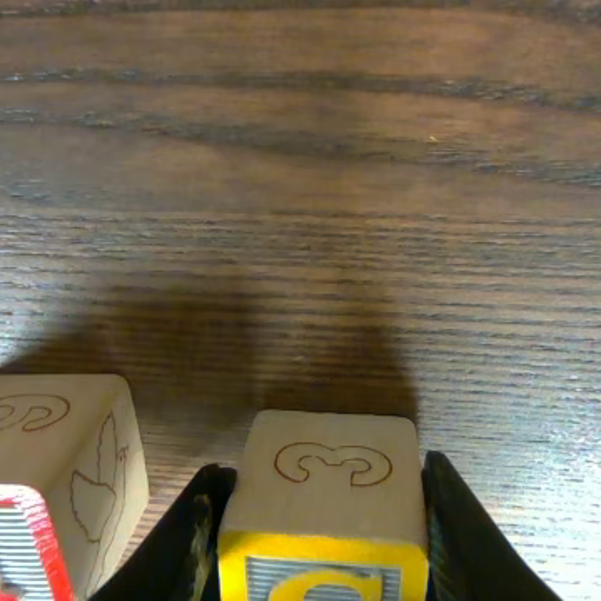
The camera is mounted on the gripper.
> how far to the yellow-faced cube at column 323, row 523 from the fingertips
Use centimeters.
Approximately 1.9 centimeters.
